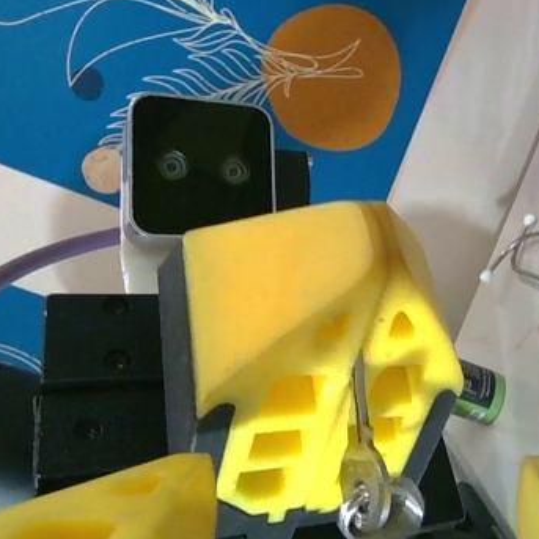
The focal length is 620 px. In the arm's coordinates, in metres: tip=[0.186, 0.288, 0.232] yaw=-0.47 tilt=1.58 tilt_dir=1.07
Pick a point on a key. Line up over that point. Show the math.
Key: at (373, 481)
Where the gripper would land: right of the picture
Error right in the picture ≈ -0.010 m
Error up in the picture ≈ 0.014 m
Picture right, in the arm's axes = (cos(yaw), sin(yaw)) = (cos(-0.47), sin(-0.47)) = (0.892, -0.453)
Picture up, in the arm's axes = (-sin(yaw), cos(yaw)) = (0.453, 0.892)
Move = error right × picture right + error up × picture up = -0.010 × (0.892, -0.453) + 0.014 × (0.453, 0.892) = (-0.003, 0.017) m
Target = tip + move = (0.186, 0.288) + (-0.003, 0.017) = (0.183, 0.305) m
Distance to move = √((-0.003)² + 0.017²) = 0.017 m
Lined up to begin with (within 0.02 m)? 0.017 < 0.02, so yes
